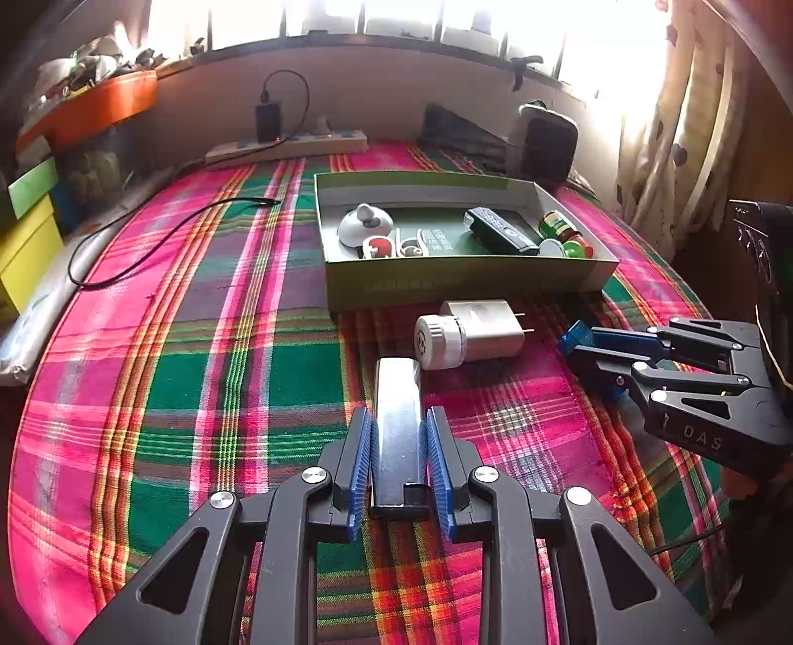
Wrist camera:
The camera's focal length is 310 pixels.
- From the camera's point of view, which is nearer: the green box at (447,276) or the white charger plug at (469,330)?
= white charger plug
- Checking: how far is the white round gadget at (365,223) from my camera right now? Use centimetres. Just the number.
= 21.4
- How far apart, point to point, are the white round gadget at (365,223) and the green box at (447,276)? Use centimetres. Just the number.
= 8.0
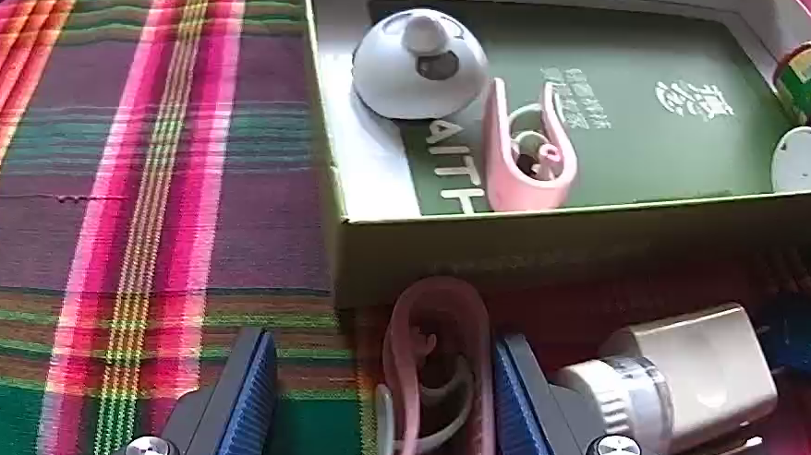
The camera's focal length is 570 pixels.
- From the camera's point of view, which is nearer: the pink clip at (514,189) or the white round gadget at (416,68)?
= pink clip
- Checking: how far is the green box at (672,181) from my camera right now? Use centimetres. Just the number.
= 17.7
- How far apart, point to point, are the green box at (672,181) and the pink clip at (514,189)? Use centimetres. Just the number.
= 7.2
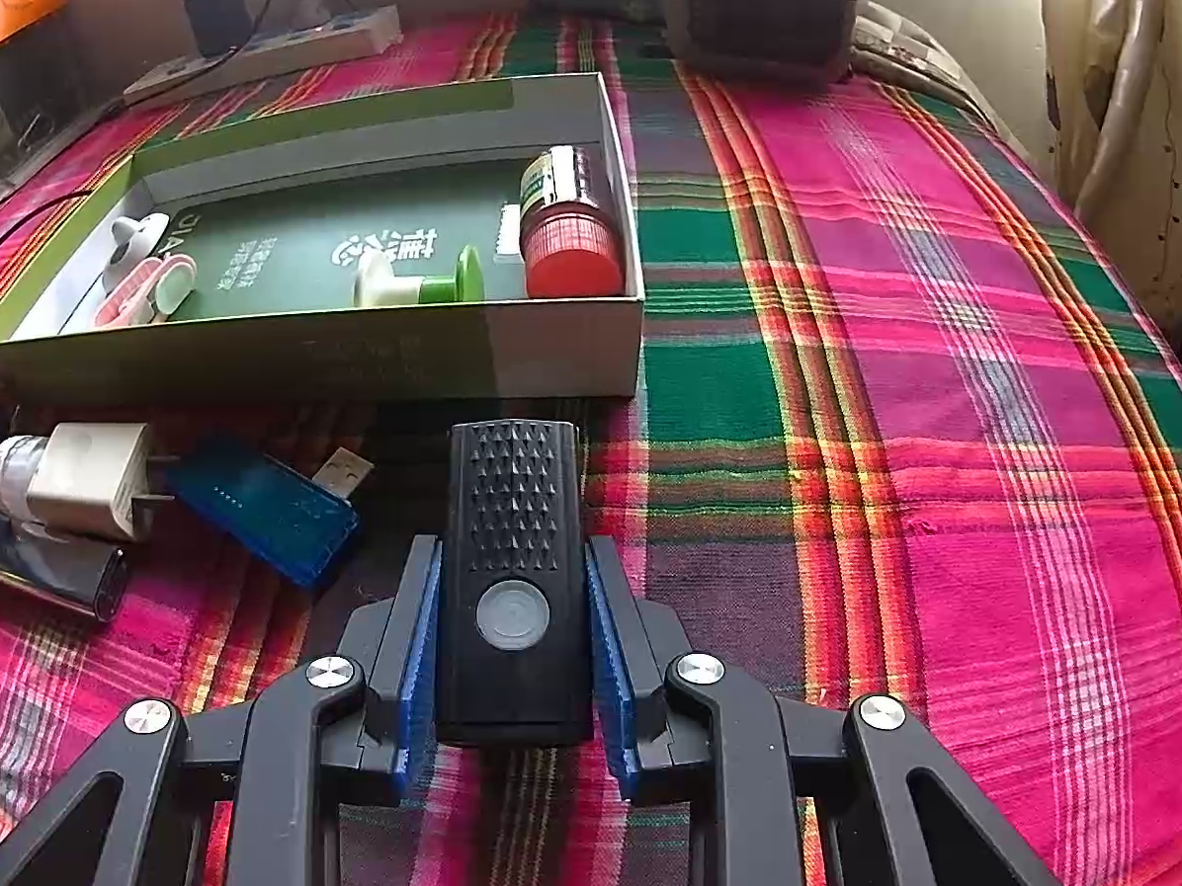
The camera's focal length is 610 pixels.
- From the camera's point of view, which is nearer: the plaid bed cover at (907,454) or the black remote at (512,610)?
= black remote
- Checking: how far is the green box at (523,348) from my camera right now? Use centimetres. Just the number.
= 15.3
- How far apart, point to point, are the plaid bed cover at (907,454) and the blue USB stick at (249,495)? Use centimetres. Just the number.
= 17.5
